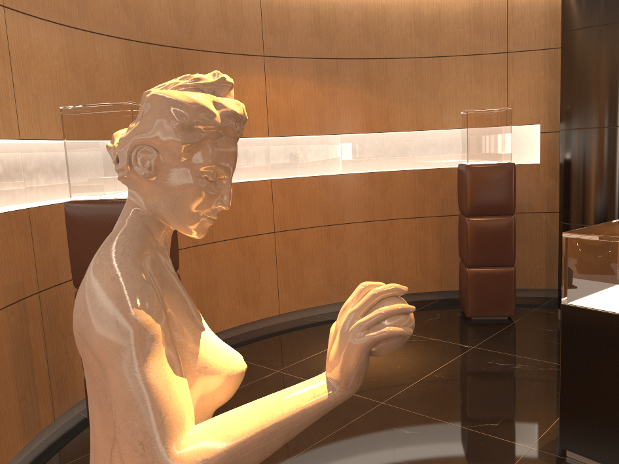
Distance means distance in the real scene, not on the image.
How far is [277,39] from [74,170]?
298 centimetres

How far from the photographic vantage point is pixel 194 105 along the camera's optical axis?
0.89 meters

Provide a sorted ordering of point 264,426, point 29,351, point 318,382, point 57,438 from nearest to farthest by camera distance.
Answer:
point 264,426
point 318,382
point 29,351
point 57,438

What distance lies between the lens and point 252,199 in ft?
18.0

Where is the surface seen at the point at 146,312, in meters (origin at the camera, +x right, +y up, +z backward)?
(-0.22, -0.11, -0.78)

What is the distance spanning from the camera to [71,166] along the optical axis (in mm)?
3114

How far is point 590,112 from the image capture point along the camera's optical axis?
16.2 feet

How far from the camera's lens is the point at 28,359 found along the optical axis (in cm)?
340

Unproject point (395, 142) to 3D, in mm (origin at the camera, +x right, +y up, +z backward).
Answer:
(904, 935, -6105)

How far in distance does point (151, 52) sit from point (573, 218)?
3870 millimetres

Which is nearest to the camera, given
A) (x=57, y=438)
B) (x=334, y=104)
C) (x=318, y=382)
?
(x=318, y=382)

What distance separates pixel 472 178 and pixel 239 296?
2433mm

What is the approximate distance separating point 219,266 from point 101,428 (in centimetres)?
441

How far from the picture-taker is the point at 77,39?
3.94 meters

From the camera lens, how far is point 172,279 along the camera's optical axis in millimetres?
910

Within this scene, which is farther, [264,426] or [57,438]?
[57,438]

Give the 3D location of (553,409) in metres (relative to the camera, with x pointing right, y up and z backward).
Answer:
(1.55, -1.13, -3.67)

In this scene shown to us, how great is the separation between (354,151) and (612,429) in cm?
377

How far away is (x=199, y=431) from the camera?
0.78 meters

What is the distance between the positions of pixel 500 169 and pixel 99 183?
144 inches

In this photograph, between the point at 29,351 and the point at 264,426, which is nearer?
the point at 264,426

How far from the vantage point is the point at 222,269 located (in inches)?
208
